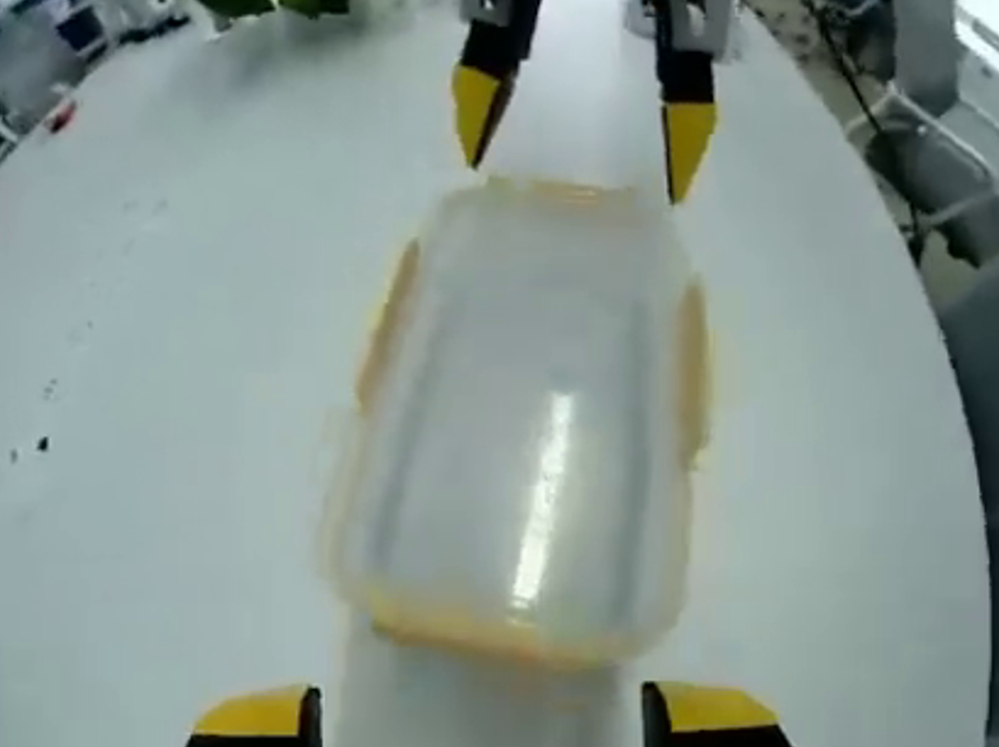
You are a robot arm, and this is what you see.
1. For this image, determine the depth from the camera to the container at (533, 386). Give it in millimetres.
Approximately 245 mm.
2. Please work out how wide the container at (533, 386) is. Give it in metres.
Looks like 0.166 m.
